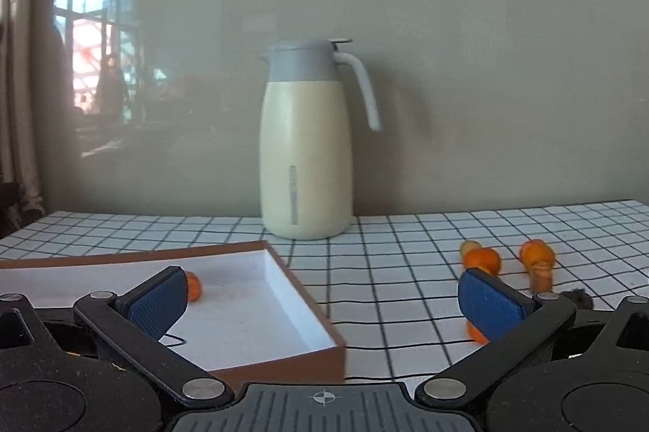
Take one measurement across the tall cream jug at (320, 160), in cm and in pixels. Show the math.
Actual size ≈ 26.4 cm
Endpoints: (320, 40), (320, 238)
Apparent size = 238 - 40 = 198 px
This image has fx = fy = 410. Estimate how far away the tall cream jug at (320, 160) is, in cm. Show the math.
Depth = focal length · actual size / apparent size = 410 · 26.4 / 198 = 54.7 cm
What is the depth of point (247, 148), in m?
0.68
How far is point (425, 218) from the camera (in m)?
0.64
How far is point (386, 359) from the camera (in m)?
0.30
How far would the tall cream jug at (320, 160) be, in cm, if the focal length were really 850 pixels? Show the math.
Depth = focal length · actual size / apparent size = 850 · 26.4 / 198 = 113.3 cm
